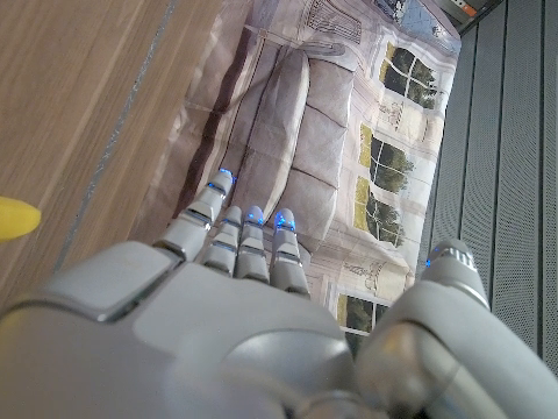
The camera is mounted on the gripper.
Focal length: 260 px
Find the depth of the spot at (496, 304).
Approx. 1.221 m
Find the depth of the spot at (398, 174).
Approx. 0.875 m
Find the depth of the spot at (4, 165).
Approx. 0.210 m
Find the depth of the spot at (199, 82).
Approx. 0.697 m
